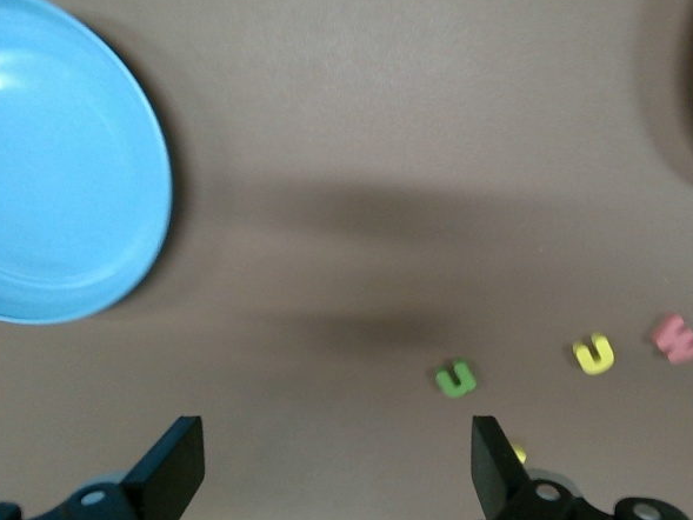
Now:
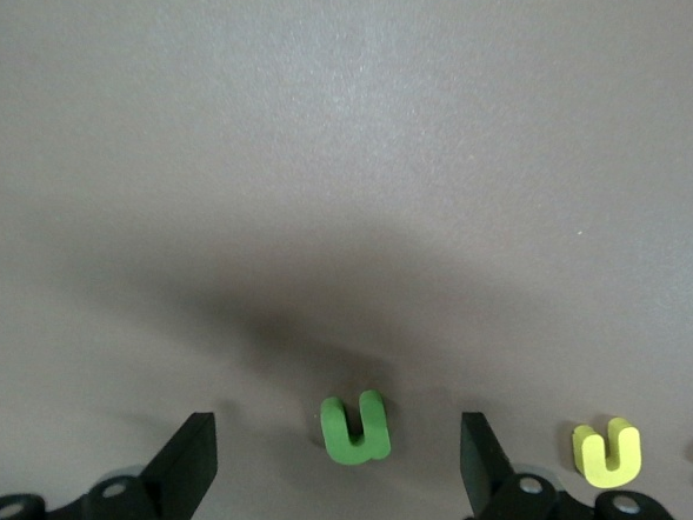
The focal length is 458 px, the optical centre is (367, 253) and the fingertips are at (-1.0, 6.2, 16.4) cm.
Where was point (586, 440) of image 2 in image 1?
[578, 351]
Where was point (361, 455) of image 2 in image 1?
[461, 391]
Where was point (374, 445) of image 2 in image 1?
[467, 384]
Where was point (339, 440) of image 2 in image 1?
[448, 386]
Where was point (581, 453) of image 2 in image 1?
[577, 357]
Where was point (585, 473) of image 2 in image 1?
[582, 367]
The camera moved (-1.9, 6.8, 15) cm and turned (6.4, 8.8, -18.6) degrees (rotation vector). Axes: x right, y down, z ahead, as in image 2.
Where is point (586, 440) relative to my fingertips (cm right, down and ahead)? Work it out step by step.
Match in image 1: (578, 351)
Lens distortion: small
Corrected for the turn = (578, 351) rotated by (-6.4, -8.8, 18.6) degrees = (456, 450)
Shift in x = 456 - 586 = -130 px
Pixels from centre = 456 - 367 = 89 px
Depth = (focal length × move right - pixels from centre × move ahead) / shift = (458 × (-1.9) - 89 × 15) / (-130) = (-870.2 - 1335) / (-130) = -2205.2 / (-130) = 17.0 cm
Right of the camera = (x - centre x) × depth / focal length = (586 - 367) × 17.0 / 458 = 8.1 cm
Down from the camera = (y - centre y) × depth / focal length = (440 - 253) × 17.0 / 458 = 6.9 cm
Offset = (right, down, depth) - fingertips = (8.1, 6.9, 17.0) - (-1.0, 6.2, 16.4) = (9.1, 0.7, 0.6) cm
Between the fingers? no
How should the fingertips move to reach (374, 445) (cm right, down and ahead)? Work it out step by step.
Match in image 1: (467, 384)
Lens distortion: small
Corrected for the turn = (467, 384) rotated by (-6.4, -8.8, 18.6) degrees = (343, 453)
Shift in x = 343 - 374 = -31 px
Pixels from centre = 343 - 367 = -24 px
Depth = (focal length × move right - pixels from centre × move ahead) / shift = (458 × (-1.9) - (-24) × 15) / (-31) = (-870.2 - (-360)) / (-31) = -510.2 / (-31) = 16.5 cm
Right of the camera = (x - centre x) × depth / focal length = (374 - 367) × 16.5 / 458 = 0.3 cm
Down from the camera = (y - centre y) × depth / focal length = (445 - 253) × 16.5 / 458 = 6.9 cm
Offset = (right, down, depth) - fingertips = (0.3, 6.9, 16.5) - (-1.0, 6.2, 16.4) = (1.3, 0.7, 0.1) cm
Between the fingers? yes
